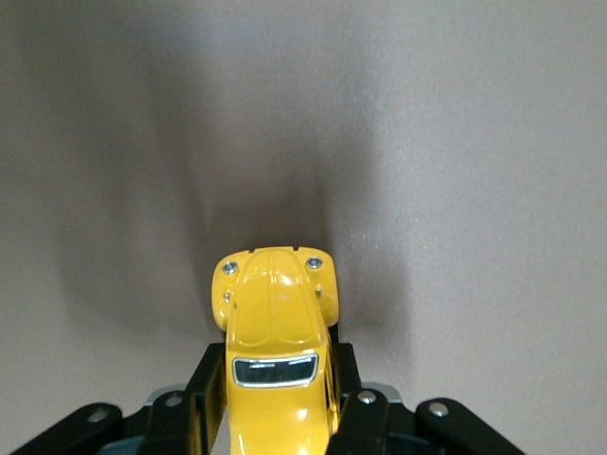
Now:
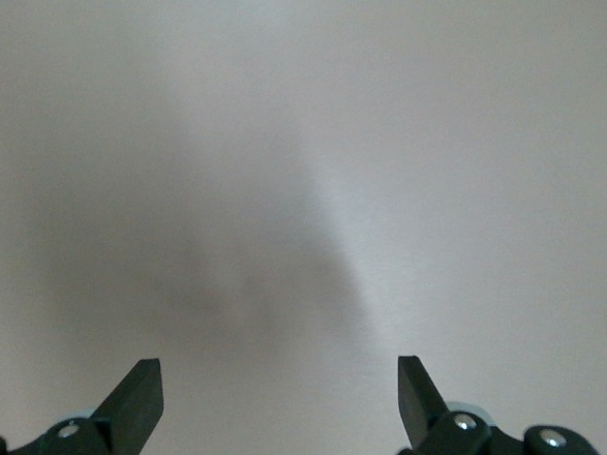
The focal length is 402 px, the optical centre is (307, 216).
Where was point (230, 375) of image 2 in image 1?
[371, 332]
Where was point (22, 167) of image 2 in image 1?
out of view
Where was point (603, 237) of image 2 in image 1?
out of view
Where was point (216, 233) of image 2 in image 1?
[419, 42]
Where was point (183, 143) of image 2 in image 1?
out of view
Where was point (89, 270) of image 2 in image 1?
[124, 51]
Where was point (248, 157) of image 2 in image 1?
out of view
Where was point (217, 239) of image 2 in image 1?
[418, 56]
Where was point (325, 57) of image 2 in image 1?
out of view
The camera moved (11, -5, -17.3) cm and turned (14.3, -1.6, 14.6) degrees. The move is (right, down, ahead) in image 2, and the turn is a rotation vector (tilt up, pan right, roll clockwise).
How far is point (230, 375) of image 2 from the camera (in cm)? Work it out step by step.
Match in image 1: (371, 332)
Lens distortion: small
Without the rotation = (371, 332) rotated by (-14.3, 1.6, -14.6) degrees = (434, 427)
Parallax in x = 434 - 230 = 204 px
Pixels from centre = 434 - 307 = 127 px
Depth = (focal length × move right - pixels from centre × move ahead) / parallax = (402 × 11 - 127 × (-17.3)) / 204 = (4422 - (-2197.1)) / 204 = 6619.1 / 204 = 32.4 cm
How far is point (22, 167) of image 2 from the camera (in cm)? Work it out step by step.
Match in image 1: out of view, so can't triangulate
Depth ≈ 34.5 cm
